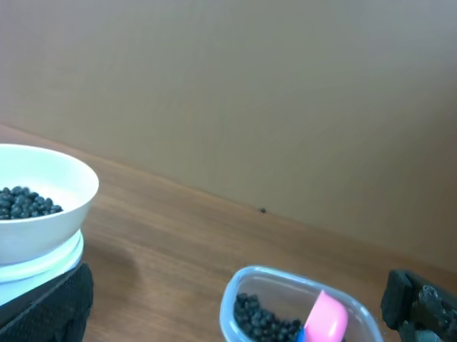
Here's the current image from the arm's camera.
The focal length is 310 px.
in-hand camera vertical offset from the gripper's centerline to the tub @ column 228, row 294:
0.165 m down
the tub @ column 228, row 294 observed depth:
0.301 m
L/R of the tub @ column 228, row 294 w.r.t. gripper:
Left
